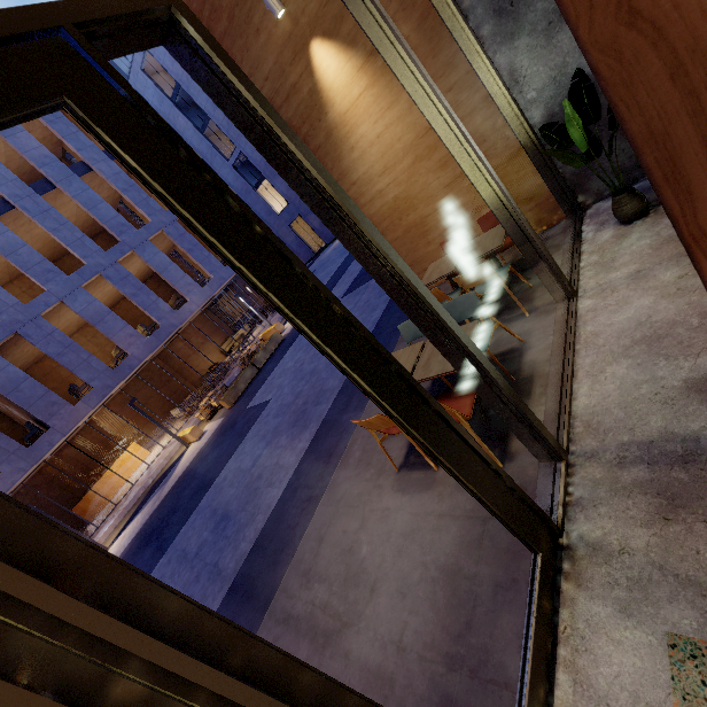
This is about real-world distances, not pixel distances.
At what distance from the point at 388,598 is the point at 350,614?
423 millimetres

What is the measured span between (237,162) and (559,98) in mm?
33369

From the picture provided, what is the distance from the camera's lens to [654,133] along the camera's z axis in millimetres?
1309

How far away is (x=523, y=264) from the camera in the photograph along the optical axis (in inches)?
208

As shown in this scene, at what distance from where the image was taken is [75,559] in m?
0.95

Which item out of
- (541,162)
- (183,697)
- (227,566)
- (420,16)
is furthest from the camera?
(227,566)

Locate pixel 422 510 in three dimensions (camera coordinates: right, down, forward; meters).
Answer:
(0.64, 1.46, 3.43)

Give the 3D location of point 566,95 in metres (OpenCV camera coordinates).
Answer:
(2.53, -3.07, 4.37)

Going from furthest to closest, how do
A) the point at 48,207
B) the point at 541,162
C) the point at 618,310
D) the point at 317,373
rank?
1. the point at 48,207
2. the point at 317,373
3. the point at 541,162
4. the point at 618,310

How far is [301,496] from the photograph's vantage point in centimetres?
598

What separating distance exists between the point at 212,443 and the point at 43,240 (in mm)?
16166

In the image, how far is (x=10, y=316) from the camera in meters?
14.1

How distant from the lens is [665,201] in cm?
144

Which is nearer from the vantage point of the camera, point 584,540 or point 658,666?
point 658,666

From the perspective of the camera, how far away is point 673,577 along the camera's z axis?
6.36ft

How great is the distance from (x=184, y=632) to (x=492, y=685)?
2035 millimetres

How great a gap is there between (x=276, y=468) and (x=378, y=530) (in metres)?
4.24

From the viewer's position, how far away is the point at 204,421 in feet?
54.2

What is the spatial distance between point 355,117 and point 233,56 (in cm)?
212

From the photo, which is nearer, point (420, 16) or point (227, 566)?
point (420, 16)

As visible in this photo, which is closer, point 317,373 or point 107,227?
point 317,373

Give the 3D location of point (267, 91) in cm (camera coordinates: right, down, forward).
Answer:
(-135, -413, 573)

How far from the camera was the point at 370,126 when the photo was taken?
5.50 m
